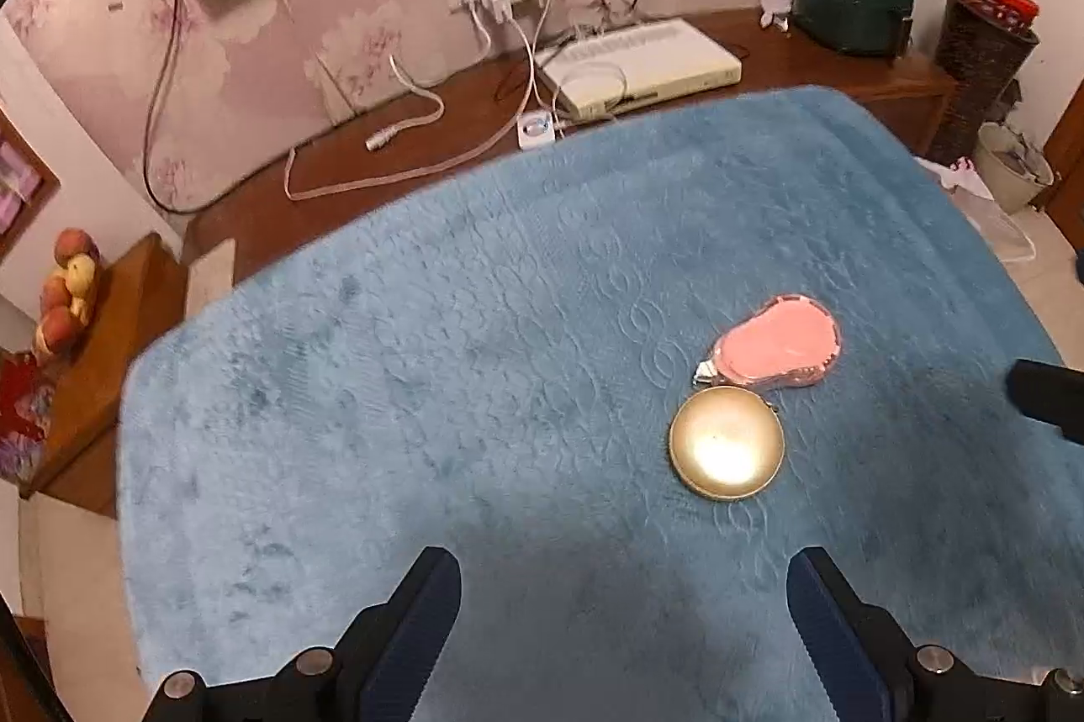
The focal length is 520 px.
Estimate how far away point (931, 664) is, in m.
0.07
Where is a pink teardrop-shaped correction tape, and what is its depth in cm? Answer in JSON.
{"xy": [778, 345], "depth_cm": 24.4}
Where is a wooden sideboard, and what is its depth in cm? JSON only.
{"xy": [467, 134], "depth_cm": 75.7}
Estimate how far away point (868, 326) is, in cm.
26.2
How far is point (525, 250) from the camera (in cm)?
29.0
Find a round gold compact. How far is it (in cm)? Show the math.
Location: (728, 449)
Edges: (672, 421), (780, 466)
Size in the image = √((780 − 672)² + (466 − 421)²) = 117 px
Actual size ≈ 5.4 cm
Distance = focal length × actual size ÷ size in the image = 520 × 5.4 ÷ 117 = 24.0 cm
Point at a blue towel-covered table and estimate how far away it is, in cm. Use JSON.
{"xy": [448, 403], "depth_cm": 25.9}
